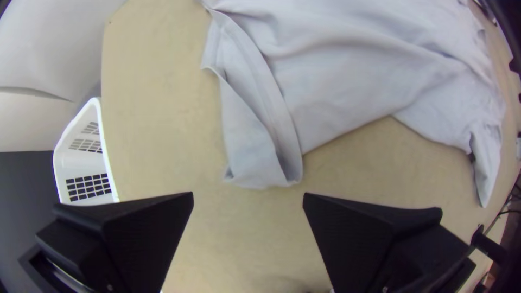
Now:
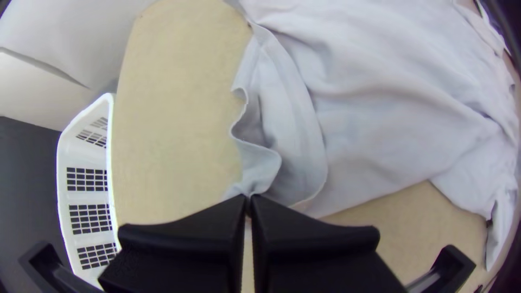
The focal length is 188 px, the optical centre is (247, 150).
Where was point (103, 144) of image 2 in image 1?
[96, 149]
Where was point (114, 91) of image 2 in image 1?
[98, 95]
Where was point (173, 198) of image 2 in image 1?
[168, 171]
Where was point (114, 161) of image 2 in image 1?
[110, 156]
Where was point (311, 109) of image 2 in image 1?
[268, 71]
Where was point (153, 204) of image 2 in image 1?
[152, 182]
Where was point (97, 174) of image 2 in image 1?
[95, 179]
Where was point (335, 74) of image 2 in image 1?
[284, 38]
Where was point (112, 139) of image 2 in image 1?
[105, 135]
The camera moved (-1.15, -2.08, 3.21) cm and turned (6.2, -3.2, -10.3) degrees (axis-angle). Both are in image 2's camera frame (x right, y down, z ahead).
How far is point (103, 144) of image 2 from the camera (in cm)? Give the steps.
Same point in image 1: (96, 149)
Lens distortion: too large to triangulate
Estimated depth ≈ 48.9 cm
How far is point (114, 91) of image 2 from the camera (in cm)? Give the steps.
Same point in image 1: (98, 95)
Lens distortion: too large to triangulate
Estimated depth ≈ 58.7 cm
